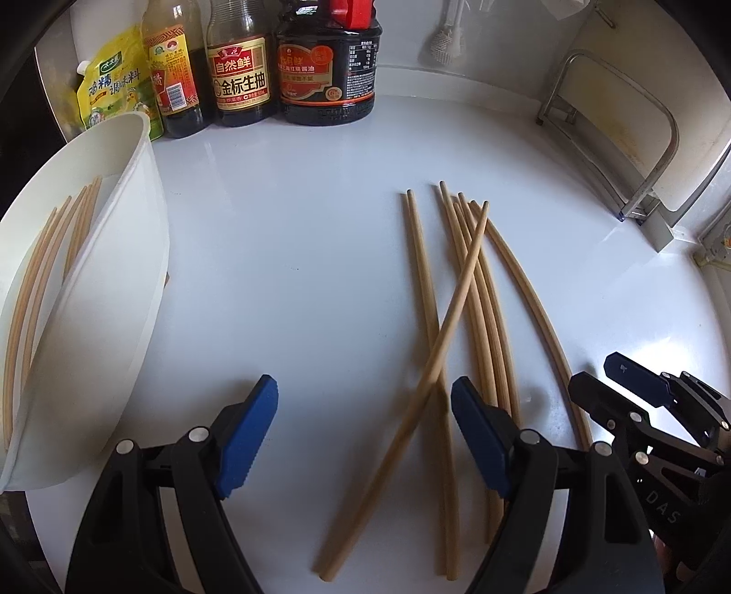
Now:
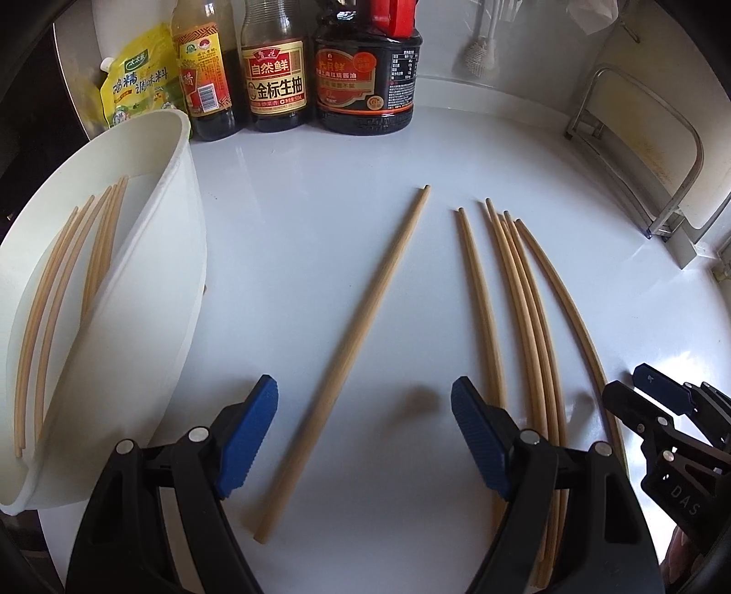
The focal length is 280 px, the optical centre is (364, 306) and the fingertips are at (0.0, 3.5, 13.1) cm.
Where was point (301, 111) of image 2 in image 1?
[265, 105]
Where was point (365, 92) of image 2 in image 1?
[324, 84]
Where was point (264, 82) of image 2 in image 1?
[228, 79]
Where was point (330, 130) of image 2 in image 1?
[293, 123]
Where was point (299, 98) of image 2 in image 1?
[261, 93]
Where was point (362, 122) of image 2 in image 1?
[322, 113]
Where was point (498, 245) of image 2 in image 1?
[449, 228]
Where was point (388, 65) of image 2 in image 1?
[345, 57]
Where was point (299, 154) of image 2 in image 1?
[263, 147]
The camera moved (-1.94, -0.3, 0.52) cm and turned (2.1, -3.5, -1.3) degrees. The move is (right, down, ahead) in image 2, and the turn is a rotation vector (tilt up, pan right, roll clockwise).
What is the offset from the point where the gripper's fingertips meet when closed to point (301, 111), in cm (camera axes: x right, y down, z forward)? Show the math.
In image 1: (265, 105)
Lens distortion: too large to triangulate
Depth ≈ 22.7 cm
Right of the camera ≈ -6.4 cm
Down from the camera ≈ -19.6 cm
From the fingertips = (right, down, depth) − fingertips = (-6.4, -19.6, 22.7) − (0.0, 3.5, 13.1) = (-6.4, -23.1, 9.6) cm
Is that point where the fingertips would close? no
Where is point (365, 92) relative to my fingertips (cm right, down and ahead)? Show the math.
In image 1: (324, 84)
Lens distortion: too large to triangulate
Depth ≈ 19.0 cm
Right of the camera ≈ 0.1 cm
Down from the camera ≈ -18.3 cm
From the fingertips = (right, down, depth) − fingertips = (0.1, -18.3, 19.0) − (0.0, 3.5, 13.1) = (0.1, -21.8, 5.9) cm
Is that point where the fingertips would close? no
